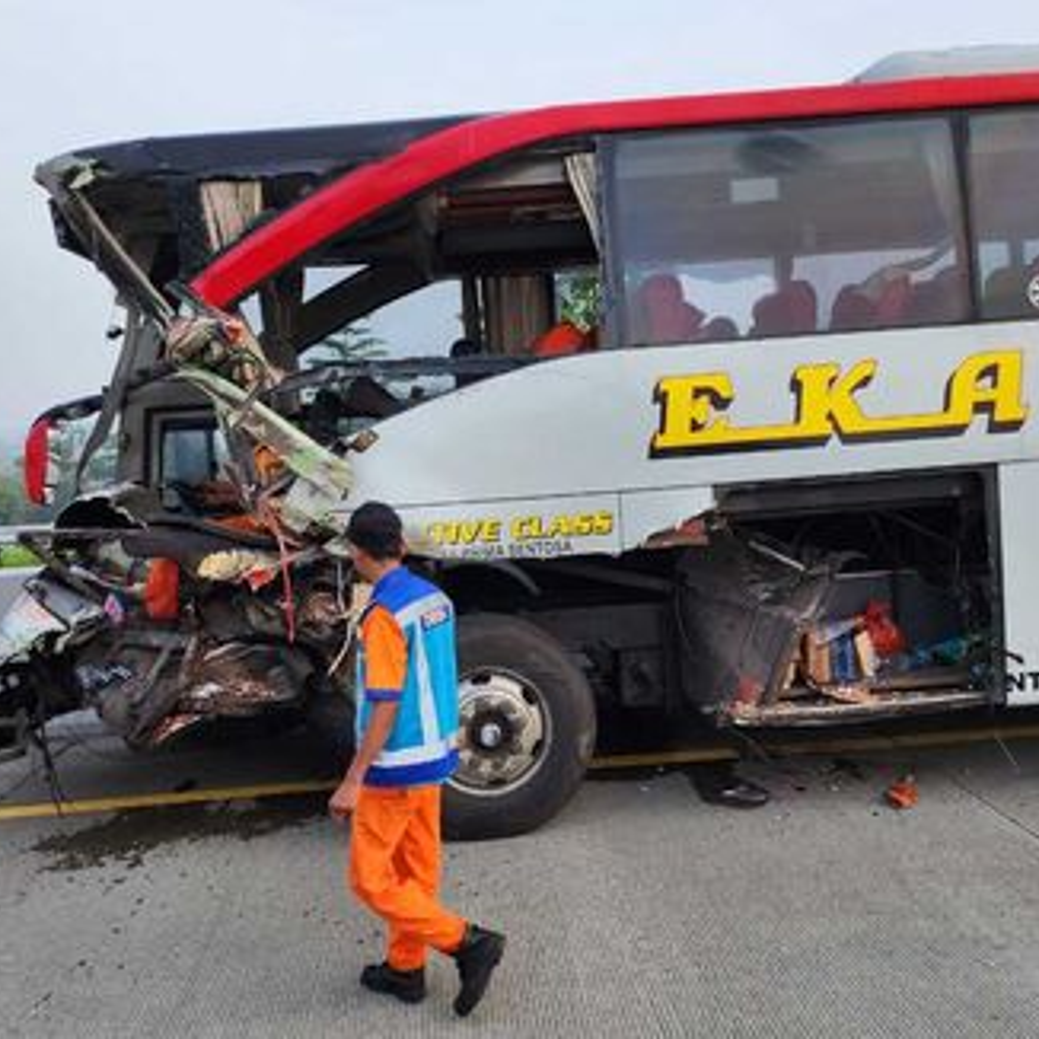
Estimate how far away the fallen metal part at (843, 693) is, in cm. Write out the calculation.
Opposite edges: (819, 693), (872, 693)
Actual span ≈ 23.0 cm
Apparent span = 872 − 819 = 53 px
Focal length ≈ 1190 px
Depth = focal length × actual span ÷ apparent span = 1190 × 23.0 ÷ 53 = 516.4 cm
